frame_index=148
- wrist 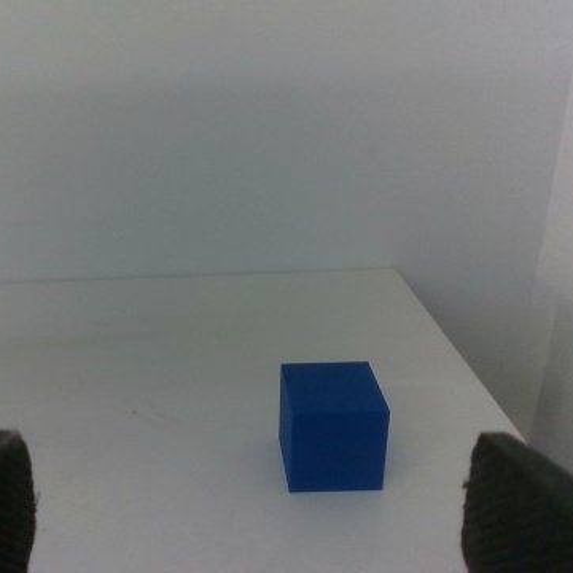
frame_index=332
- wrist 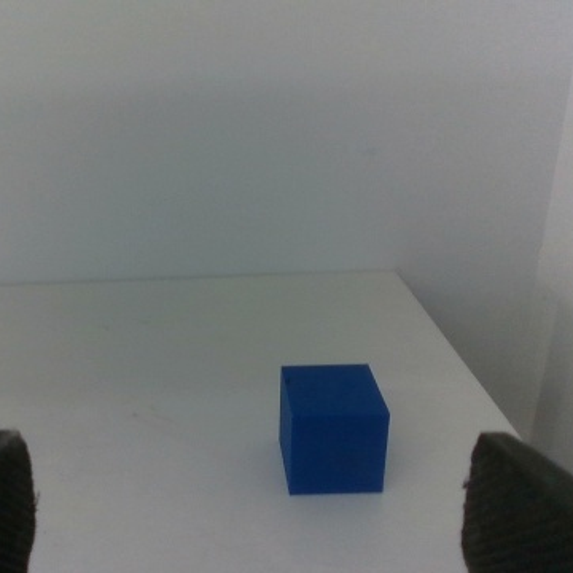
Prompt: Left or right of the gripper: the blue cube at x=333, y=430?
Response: right

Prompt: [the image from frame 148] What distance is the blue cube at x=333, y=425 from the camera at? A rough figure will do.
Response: 36 cm

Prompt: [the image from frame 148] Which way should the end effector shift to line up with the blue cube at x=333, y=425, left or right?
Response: right

